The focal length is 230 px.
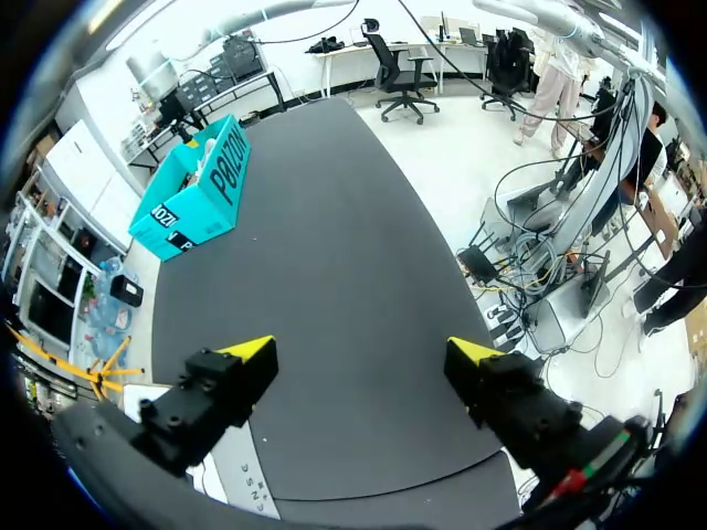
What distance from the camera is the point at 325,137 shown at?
0.629 meters

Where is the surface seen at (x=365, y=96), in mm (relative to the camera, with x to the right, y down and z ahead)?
(97, -2114, 2477)

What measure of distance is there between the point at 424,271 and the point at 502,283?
813 millimetres

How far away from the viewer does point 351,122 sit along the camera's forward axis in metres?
0.660

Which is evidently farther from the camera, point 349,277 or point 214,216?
point 214,216

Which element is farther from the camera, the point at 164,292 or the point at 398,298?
the point at 164,292

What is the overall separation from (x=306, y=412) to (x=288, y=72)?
11.244 ft

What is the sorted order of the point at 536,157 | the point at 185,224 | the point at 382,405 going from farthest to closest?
the point at 536,157 → the point at 185,224 → the point at 382,405

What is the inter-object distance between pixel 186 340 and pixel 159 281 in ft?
0.769

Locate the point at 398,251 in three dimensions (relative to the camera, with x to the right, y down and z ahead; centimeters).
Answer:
(7.0, -1.5, 39.7)

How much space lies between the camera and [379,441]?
253mm

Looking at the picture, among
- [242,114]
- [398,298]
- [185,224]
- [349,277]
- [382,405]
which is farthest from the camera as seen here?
[242,114]

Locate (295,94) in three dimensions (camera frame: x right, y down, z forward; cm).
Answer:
(-87.0, -232.2, 257.7)

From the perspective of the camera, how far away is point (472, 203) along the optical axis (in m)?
1.363

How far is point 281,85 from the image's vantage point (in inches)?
93.72

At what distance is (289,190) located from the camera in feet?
1.721

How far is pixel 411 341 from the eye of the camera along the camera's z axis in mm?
320

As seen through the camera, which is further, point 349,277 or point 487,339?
point 349,277

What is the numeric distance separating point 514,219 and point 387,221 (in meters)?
0.796

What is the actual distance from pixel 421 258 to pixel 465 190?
131.0 centimetres

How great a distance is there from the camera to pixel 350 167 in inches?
20.91

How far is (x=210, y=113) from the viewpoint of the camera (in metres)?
2.298

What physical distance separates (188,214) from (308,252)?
296 mm
